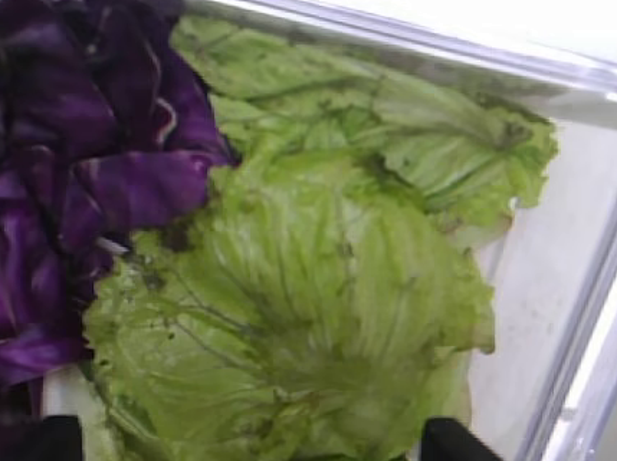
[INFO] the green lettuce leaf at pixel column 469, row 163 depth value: 16.1 cm.
